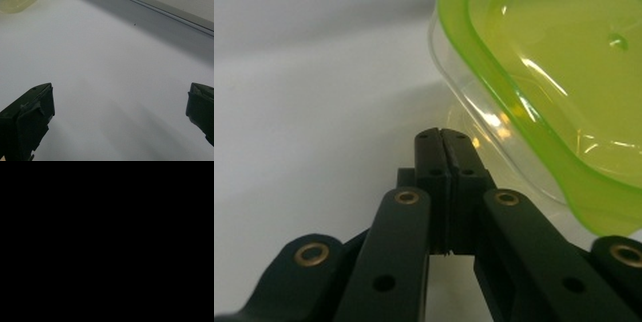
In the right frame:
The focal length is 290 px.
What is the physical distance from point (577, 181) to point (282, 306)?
0.113 meters

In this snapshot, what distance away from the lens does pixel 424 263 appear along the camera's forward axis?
0.056 m

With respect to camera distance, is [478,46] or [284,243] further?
[478,46]

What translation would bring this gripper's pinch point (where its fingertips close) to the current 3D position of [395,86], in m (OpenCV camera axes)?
(-0.021, -0.039, 0.014)

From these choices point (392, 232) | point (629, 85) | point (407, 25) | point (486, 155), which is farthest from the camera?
point (629, 85)

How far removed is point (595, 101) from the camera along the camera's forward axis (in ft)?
0.522

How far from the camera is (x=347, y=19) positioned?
0.135 meters

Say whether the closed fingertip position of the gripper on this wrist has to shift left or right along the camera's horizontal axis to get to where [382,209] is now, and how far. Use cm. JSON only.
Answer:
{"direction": "left", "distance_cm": 1.8}

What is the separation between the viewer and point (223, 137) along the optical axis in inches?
4.02

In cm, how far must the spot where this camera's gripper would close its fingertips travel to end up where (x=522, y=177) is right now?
3.2

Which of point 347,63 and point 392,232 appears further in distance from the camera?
point 347,63

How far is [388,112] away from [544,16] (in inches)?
4.64

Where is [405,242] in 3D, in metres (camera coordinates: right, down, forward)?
(-0.005, 0.017, 0.060)

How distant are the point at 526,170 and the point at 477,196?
4.7 centimetres

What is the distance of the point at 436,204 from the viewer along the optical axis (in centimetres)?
8.2

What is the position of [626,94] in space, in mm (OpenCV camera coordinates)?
(112, -37, 166)

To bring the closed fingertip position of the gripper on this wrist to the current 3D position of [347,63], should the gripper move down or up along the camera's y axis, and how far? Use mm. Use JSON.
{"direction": "up", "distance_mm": 49}

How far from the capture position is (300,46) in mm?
124

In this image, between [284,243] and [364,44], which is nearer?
[284,243]

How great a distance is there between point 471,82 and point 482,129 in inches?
0.89

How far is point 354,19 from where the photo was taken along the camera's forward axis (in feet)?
0.446

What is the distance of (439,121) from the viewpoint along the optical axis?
0.390 ft

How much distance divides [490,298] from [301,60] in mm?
114

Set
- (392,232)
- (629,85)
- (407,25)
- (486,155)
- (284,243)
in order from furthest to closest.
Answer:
1. (629,85)
2. (407,25)
3. (486,155)
4. (284,243)
5. (392,232)

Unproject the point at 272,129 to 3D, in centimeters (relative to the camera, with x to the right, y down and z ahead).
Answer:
(-5.9, -1.2, 10.7)

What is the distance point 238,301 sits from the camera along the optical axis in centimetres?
8.5

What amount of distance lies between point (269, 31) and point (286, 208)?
0.262 ft
